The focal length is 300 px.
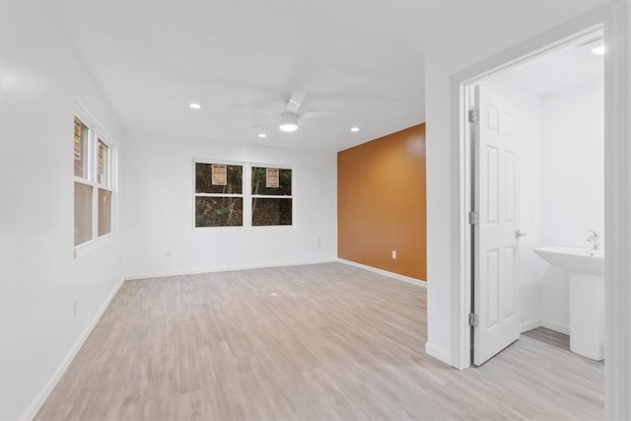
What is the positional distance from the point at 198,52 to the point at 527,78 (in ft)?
9.52

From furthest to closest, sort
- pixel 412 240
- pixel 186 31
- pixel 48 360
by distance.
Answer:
pixel 412 240 > pixel 186 31 > pixel 48 360

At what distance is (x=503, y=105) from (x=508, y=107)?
89mm

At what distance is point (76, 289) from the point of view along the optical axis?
8.36ft

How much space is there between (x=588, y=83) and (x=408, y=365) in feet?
9.54

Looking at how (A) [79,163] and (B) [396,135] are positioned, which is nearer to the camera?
(A) [79,163]

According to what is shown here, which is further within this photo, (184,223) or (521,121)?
(184,223)

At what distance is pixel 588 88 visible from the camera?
2.71m

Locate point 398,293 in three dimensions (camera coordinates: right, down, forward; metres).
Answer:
(1.17, 1.17, 4.28)

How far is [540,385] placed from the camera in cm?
200

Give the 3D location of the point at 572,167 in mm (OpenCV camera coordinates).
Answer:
(2368, -400, 2799)

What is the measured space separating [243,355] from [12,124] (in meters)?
2.07

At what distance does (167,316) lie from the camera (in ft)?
11.0

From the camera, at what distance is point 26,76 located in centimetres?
171

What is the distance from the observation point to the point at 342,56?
106 inches

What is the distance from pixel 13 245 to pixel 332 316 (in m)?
2.66

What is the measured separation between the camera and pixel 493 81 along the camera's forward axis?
2.60 metres

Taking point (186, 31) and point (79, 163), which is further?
point (79, 163)

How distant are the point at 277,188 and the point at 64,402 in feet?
16.4

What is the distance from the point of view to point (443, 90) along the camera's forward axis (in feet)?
7.50

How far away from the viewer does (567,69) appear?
8.29ft

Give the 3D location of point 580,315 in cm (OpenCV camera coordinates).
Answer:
(209, 82, 239)

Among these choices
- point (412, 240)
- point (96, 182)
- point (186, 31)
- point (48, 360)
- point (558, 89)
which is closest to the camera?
point (48, 360)
